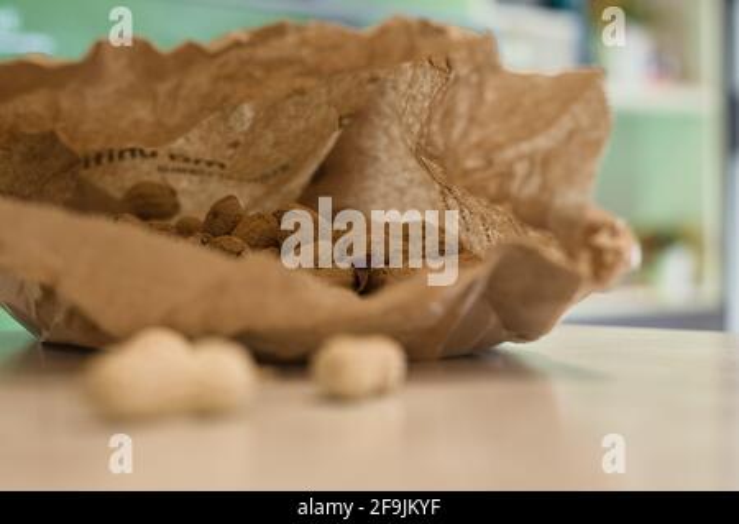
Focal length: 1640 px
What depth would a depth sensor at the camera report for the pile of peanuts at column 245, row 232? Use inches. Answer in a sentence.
The distance from the camera to the pile of peanuts at column 245, row 232 is 21.2 in.
